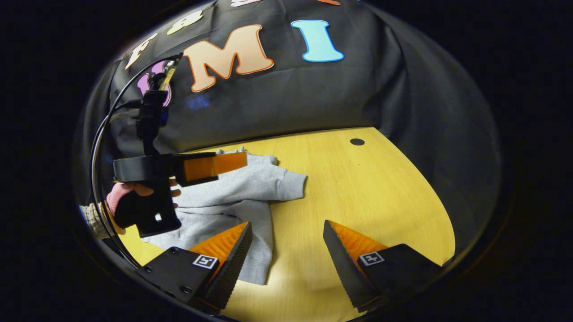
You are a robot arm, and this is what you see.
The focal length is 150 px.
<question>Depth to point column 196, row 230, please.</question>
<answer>26.0 cm.</answer>
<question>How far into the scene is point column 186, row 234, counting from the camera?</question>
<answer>24.8 cm.</answer>
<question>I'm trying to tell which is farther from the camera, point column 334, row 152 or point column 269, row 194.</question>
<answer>Point column 334, row 152.</answer>
